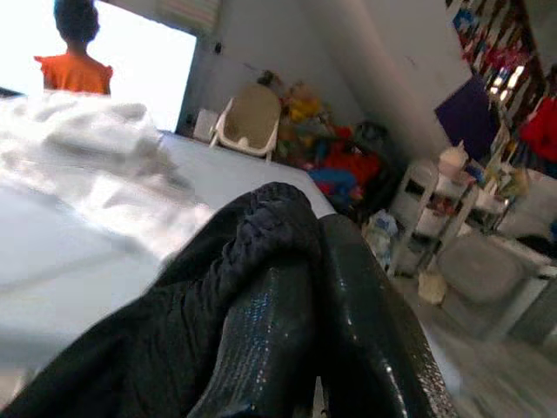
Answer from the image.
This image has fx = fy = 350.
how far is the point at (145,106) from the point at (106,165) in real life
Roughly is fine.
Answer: 16 centimetres
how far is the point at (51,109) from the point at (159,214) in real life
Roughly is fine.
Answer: 26 centimetres
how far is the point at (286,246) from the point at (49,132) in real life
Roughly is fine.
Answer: 49 centimetres
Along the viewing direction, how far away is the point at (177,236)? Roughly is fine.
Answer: 45 centimetres
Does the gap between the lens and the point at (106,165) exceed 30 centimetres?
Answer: Yes
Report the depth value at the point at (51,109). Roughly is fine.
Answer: 54 centimetres
